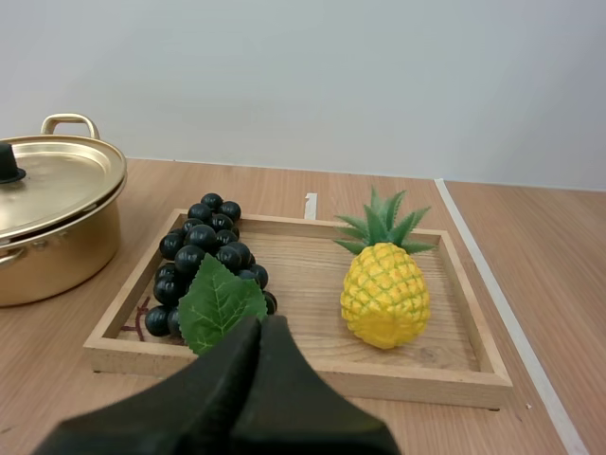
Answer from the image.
<question>Need to know how much deeper the surface at x=507, y=111 is than the surface at x=444, y=321. Roughly is fine.</question>
<answer>15 cm</answer>
<question>What distance is the surface at x=426, y=185 from the camera at? Roughly is fine.</question>
<answer>47 cm</answer>
<question>Is the separation between the surface at x=98, y=239 and the camera under 43 cm? (yes/no)</question>
<answer>Yes</answer>
<question>Compare the depth of the surface at x=218, y=16 and the surface at x=362, y=124. Which is farther?</question>
<answer>The surface at x=362, y=124</answer>
<question>Guess how far the surface at x=536, y=82 is from the lens. Roughly is fine.</question>
<answer>41 cm</answer>
<question>Please give distance of the surface at x=444, y=321 from the surface at x=536, y=82. Roughly is fine.</question>
<answer>31 cm</answer>
